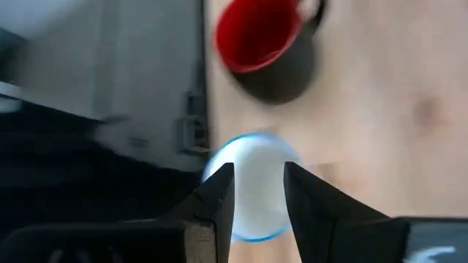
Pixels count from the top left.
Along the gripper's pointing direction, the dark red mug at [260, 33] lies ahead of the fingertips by 20.6 cm.
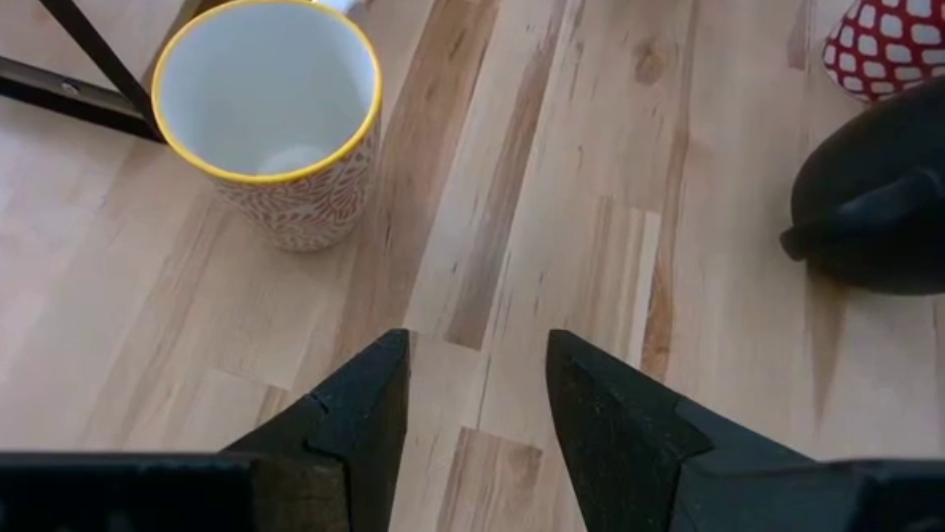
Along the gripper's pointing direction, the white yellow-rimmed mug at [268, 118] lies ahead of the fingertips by 18.0 cm.
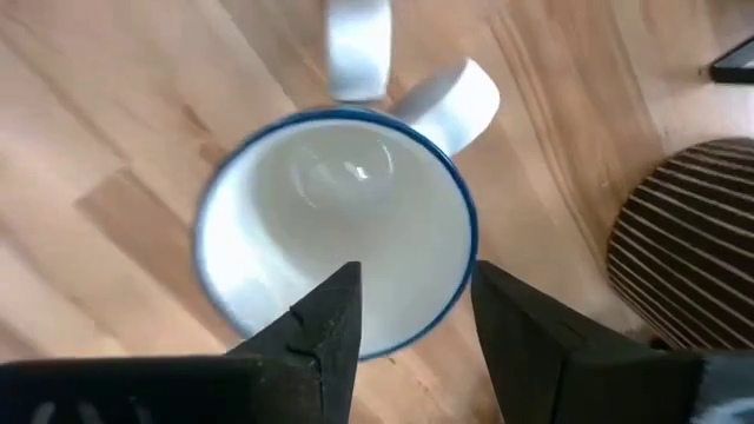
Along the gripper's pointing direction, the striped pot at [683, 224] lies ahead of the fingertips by 8.5 cm.
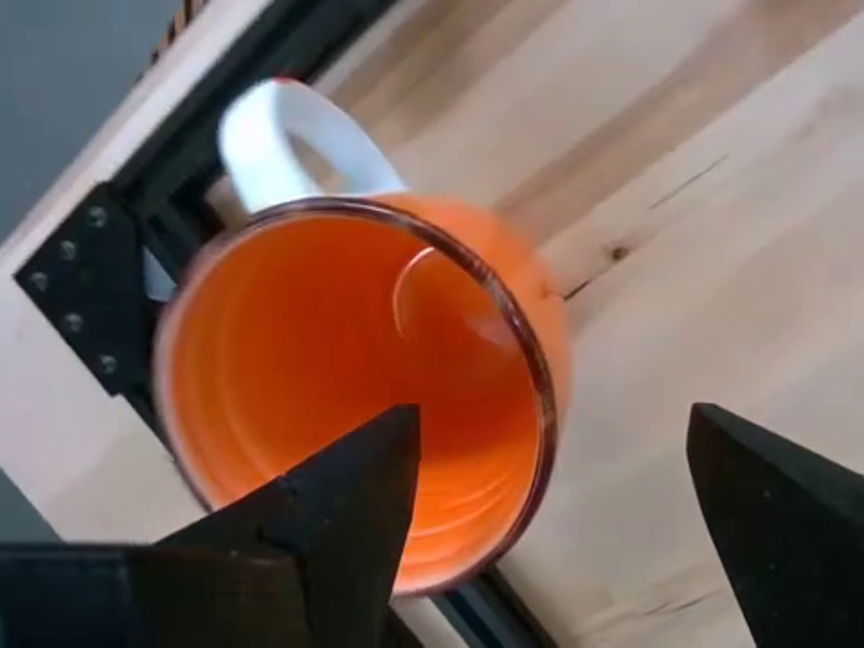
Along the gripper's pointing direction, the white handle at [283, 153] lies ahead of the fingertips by 3.3 cm.
